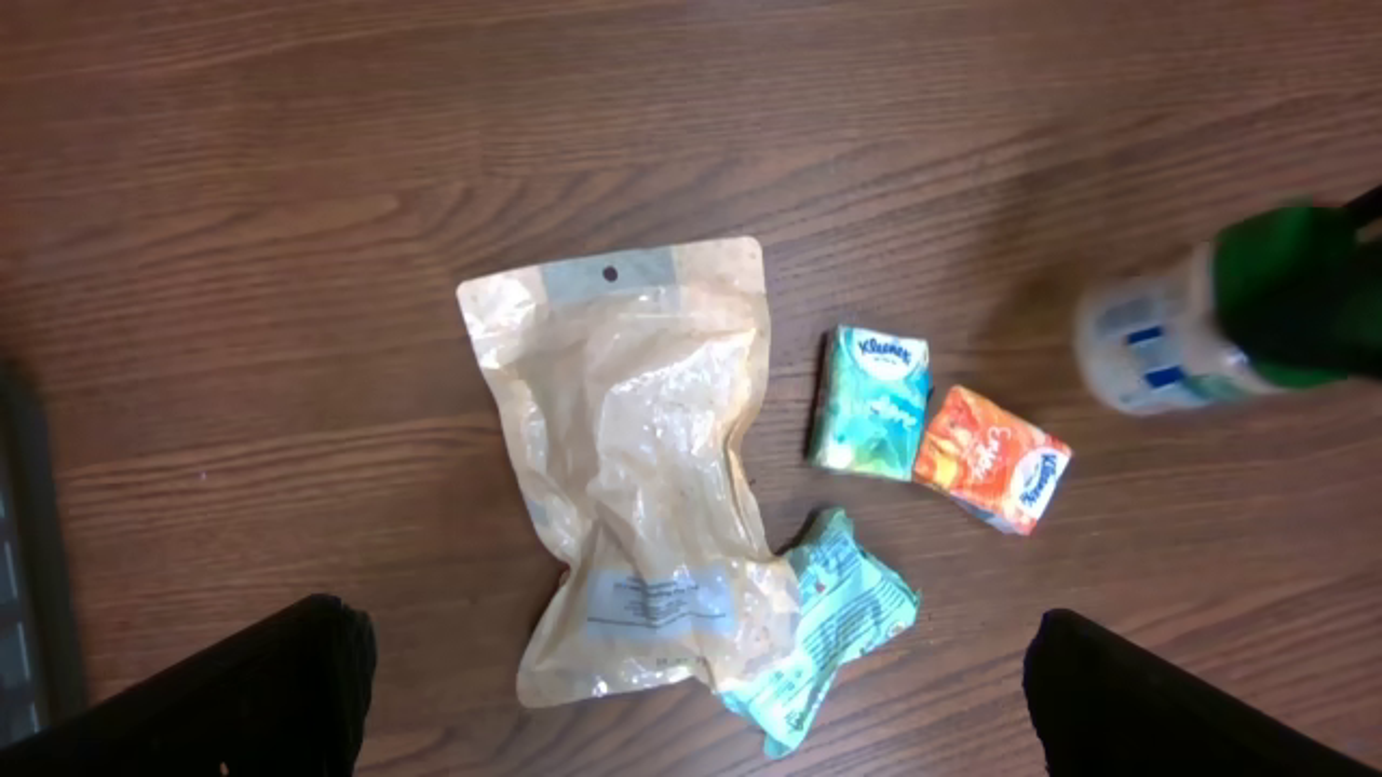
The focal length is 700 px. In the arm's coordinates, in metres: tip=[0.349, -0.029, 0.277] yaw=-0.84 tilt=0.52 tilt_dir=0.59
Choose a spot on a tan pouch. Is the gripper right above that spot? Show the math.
Tan pouch: at (638, 486)
Going straight down, the gripper lands at: (650, 493)
Gap right in the image: about -0.006 m
Gap up in the image: about 0.003 m
Image right, in the arm's axes = (cos(yaw), sin(yaw)) = (cos(-0.84), sin(-0.84)) = (0.667, -0.745)
Image up, in the arm's axes = (-sin(yaw), cos(yaw)) = (0.745, 0.667)
Move = gap right * image right + gap up * image up = -0.006 * (0.667, -0.745) + 0.003 * (0.745, 0.667) = (-0.002, 0.006) m
Target = tip + move = (0.349, -0.029) + (-0.002, 0.006) = (0.347, -0.023) m
Distance to move = sqrt((-0.002)^2 + 0.006^2) = 0.006 m
Lined up (within 0.02 m)? 0.006 < 0.02, so yes
